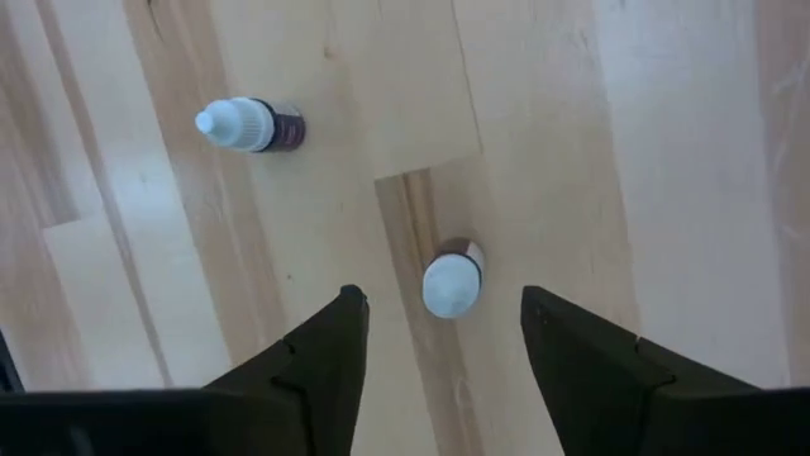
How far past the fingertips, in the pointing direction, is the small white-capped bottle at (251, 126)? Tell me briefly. Close to 1.5 in.
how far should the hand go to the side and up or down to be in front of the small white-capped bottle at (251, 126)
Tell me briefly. Translate 2.4 in left and 1.6 in up.
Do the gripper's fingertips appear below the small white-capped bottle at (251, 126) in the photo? Yes.
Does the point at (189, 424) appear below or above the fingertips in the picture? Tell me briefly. The point at (189, 424) appears below the fingertips in the picture.
